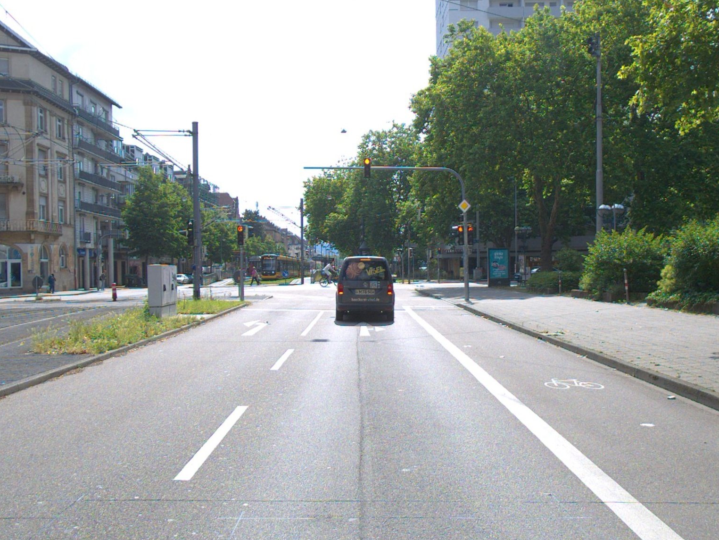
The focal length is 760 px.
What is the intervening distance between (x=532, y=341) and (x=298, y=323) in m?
7.56

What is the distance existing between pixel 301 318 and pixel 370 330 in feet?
15.6

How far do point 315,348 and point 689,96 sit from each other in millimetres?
9230

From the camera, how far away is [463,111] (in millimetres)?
46141

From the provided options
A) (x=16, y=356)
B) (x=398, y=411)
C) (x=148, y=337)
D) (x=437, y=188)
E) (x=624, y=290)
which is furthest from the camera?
(x=437, y=188)

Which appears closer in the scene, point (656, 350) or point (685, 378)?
point (685, 378)

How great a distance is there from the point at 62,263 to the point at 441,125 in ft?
119

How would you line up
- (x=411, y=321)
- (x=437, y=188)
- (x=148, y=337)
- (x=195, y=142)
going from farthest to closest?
1. (x=437, y=188)
2. (x=195, y=142)
3. (x=411, y=321)
4. (x=148, y=337)

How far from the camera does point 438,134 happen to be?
160 feet

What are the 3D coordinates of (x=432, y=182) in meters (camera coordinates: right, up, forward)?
(5.14, 5.81, 53.38)

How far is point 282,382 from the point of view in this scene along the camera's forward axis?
10.5 meters

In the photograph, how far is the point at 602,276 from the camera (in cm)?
2795

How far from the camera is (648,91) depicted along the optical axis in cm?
1636

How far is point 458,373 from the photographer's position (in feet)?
37.0

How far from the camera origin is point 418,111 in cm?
5364

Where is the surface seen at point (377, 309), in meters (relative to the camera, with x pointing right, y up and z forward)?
(0.52, -1.10, 21.90)

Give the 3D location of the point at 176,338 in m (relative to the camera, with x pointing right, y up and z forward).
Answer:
(-4.01, -1.44, 16.86)

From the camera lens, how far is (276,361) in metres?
12.7

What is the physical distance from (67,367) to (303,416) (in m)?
4.71

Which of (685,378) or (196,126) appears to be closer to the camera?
(685,378)

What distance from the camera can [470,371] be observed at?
37.6 feet

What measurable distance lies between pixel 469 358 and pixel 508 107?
32448 millimetres

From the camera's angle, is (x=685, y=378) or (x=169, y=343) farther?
(x=169, y=343)
